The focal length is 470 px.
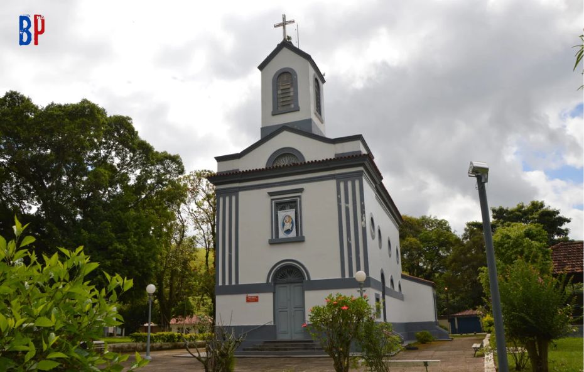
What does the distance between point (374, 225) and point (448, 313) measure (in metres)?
27.1

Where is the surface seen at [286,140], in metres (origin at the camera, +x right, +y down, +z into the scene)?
(-0.26, -1.98, 20.53)

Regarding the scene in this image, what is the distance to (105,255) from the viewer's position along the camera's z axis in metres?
20.2

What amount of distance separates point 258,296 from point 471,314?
3096 cm

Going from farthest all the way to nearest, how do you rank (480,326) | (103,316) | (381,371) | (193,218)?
(480,326)
(193,218)
(381,371)
(103,316)

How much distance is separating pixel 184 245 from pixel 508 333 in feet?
80.7

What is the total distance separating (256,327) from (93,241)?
8.00 m

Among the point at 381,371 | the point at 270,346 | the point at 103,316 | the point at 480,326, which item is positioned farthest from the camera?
the point at 480,326

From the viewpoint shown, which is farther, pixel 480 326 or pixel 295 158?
pixel 480 326

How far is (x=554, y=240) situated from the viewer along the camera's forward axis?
127ft

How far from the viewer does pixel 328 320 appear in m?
9.25

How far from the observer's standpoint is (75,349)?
267 cm

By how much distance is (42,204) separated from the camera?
20656mm

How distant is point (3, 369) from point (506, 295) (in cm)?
884

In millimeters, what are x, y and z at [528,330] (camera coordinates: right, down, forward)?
(4438, 2717, 8852)

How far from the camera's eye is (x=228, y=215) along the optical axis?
20.3 meters

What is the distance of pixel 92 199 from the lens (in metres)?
21.4

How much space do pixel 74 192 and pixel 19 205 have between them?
2585mm

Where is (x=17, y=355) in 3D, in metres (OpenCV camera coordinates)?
(-1.51, 0.93, 2.59)

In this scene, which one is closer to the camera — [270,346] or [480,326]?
[270,346]

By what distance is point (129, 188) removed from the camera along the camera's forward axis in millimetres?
23562

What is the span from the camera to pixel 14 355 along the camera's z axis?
101 inches
